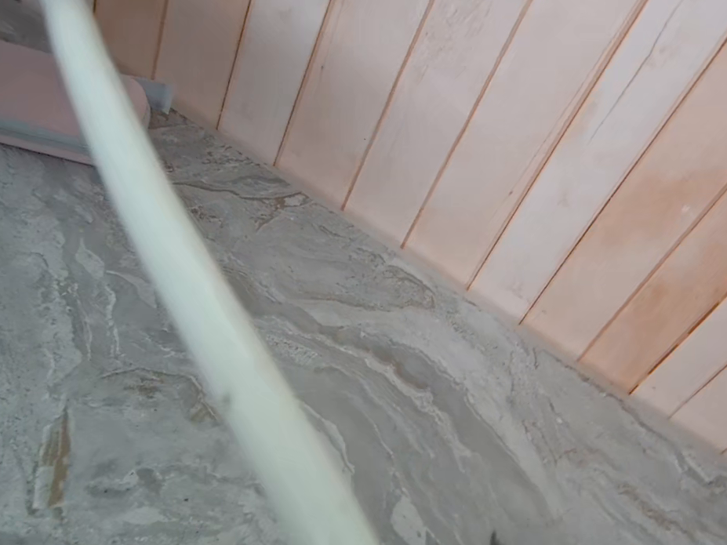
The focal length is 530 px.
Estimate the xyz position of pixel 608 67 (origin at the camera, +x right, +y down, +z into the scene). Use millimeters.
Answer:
(193, -151, 387)

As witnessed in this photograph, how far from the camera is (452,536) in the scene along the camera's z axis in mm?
319

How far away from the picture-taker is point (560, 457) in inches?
15.32

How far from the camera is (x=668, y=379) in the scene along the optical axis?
1.531ft

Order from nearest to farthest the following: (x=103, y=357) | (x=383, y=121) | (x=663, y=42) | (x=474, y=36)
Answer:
(x=103, y=357) < (x=663, y=42) < (x=474, y=36) < (x=383, y=121)

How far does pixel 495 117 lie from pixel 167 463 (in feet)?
1.103

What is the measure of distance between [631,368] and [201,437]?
0.387 meters

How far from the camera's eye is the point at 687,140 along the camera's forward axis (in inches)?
14.95

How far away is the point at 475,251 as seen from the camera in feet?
1.650

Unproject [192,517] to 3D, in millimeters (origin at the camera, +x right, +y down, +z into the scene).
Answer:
(-82, 116, 289)

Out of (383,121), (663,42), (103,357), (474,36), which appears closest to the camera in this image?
(103,357)

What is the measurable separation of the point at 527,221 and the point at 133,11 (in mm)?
400

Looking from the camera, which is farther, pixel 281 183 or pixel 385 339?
pixel 281 183

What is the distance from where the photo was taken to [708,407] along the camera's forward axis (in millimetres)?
459

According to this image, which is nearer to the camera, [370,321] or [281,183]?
[370,321]

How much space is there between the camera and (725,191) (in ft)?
1.250

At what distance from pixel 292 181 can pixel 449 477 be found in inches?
12.61

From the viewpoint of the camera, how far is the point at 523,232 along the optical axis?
47.4 cm

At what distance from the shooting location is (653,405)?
1.546ft

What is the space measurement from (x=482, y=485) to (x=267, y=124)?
0.366 m

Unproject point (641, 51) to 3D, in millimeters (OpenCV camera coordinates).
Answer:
(213, -159, 371)

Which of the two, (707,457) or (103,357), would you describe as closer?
(103,357)

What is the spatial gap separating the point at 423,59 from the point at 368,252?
0.162m
